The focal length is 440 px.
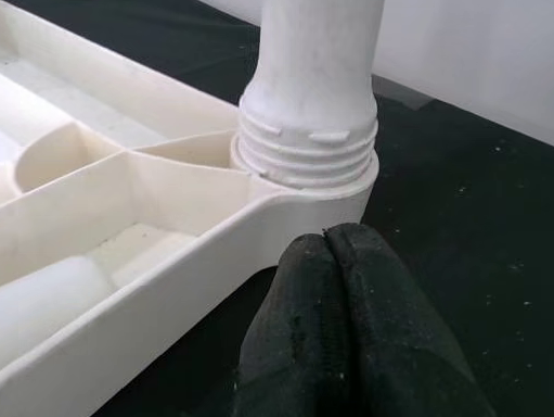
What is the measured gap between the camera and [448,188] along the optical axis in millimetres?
262

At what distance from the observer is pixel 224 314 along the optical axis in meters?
0.176

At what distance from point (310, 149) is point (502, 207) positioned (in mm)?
151

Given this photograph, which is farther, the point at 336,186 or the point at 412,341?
the point at 336,186

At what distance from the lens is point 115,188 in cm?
19.4

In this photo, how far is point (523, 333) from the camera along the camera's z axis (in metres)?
0.185

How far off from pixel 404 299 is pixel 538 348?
0.151 m

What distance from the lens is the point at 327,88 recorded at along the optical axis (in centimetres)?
15.6

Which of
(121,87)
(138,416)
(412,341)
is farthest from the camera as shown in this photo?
(121,87)

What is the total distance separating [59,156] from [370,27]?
145mm

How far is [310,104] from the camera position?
159 mm

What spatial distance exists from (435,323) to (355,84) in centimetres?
11.4

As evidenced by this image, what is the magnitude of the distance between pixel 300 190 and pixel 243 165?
0.026m

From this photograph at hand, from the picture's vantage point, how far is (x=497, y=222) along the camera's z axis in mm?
242

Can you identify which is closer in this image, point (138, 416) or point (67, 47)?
point (138, 416)

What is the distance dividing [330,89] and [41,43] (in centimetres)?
26.8

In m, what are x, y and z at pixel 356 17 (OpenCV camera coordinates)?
(0.026, -0.063, 0.144)

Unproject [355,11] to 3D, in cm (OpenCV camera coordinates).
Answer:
(2.6, -6.5, 14.2)

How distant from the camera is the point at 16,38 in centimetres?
34.8

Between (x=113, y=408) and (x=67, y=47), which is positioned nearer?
(x=113, y=408)

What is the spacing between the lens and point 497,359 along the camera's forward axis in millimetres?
174

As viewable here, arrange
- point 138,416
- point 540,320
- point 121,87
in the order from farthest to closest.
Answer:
1. point 121,87
2. point 540,320
3. point 138,416

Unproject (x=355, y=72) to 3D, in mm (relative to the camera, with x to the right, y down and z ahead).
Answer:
(28, -49, 157)
